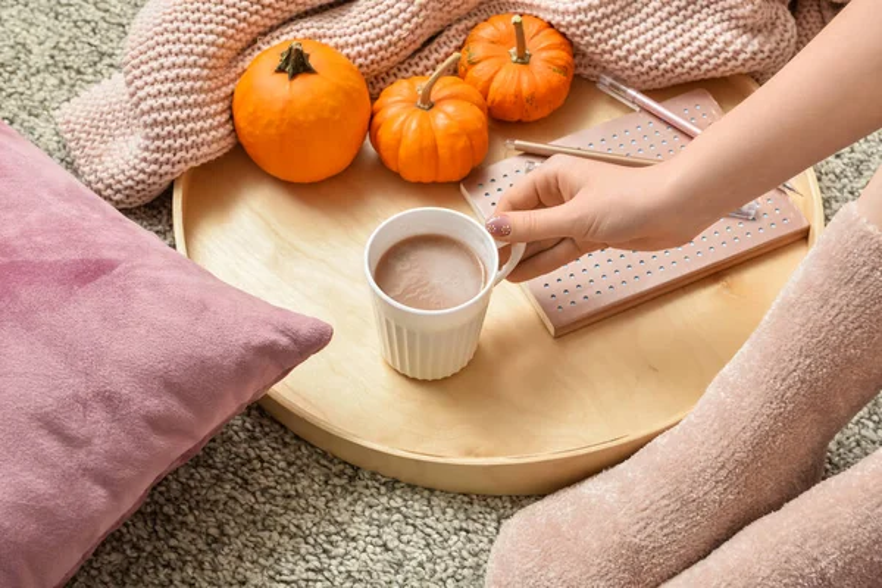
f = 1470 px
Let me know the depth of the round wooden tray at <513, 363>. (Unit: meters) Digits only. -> 0.975
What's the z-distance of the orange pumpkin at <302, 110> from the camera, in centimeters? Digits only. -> 97.9
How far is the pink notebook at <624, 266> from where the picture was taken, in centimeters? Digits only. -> 99.4
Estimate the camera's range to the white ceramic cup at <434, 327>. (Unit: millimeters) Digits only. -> 890
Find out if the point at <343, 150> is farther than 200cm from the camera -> no
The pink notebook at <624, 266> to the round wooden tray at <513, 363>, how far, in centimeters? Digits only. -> 10.1
